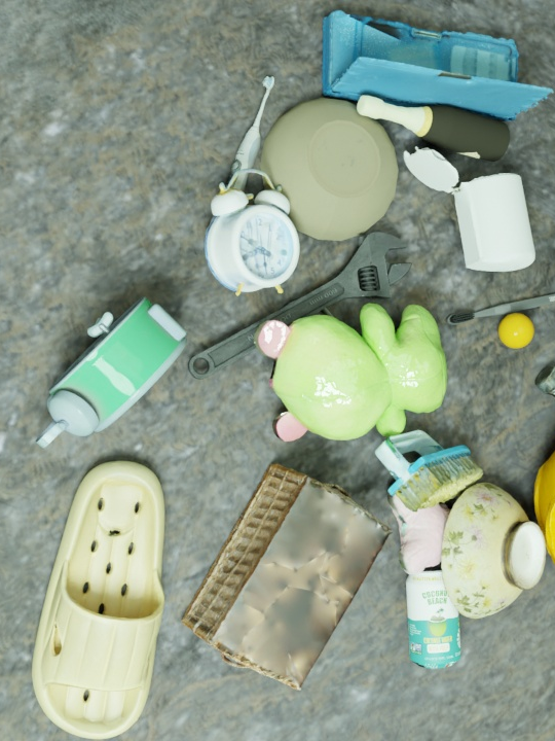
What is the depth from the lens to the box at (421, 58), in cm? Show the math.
Edge pixels: (322, 51), (551, 90)
True size across the view ≈ 24.9 cm
Apparent size = sqrt((551 - 322)^2 + (90 - 51)^2) = 232 px
Focal length ≈ 940 px
Depth = focal length * true size / apparent size = 940 * 24.9 / 232 = 100.9 cm
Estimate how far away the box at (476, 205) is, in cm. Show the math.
Edge pixels: (431, 148), (506, 271)
True size across the view ≈ 15.8 cm
Apparent size = sqrt((506 - 431)^2 + (271 - 148)^2) = 144 px
Depth = focal length * true size / apparent size = 940 * 15.8 / 144 = 103.1 cm
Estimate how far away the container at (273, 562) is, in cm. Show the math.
Edge pixels: (335, 485), (233, 665)
True size across the view ≈ 20.2 cm
Apparent size = sqrt((335 - 233)^2 + (665 - 485)^2) = 207 px
Depth = focal length * true size / apparent size = 940 * 20.2 / 207 = 91.7 cm
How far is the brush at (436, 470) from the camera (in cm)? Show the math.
Edge pixels: (389, 495), (478, 466)
True size across the view ≈ 9.9 cm
Apparent size = sqrt((478 - 389)^2 + (495 - 466)^2) = 94 px
Depth = focal length * true size / apparent size = 940 * 9.9 / 94 = 99.0 cm
